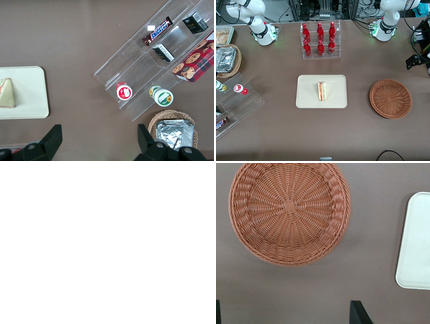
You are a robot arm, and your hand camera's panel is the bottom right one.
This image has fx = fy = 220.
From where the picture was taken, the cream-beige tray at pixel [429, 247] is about 630 mm away.
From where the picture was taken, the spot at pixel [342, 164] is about 559 mm away.
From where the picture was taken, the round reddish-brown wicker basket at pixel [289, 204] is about 560 mm away.
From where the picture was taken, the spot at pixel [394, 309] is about 669 mm away.
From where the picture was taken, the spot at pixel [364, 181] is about 575 mm away.
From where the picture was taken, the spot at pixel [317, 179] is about 550 mm away.
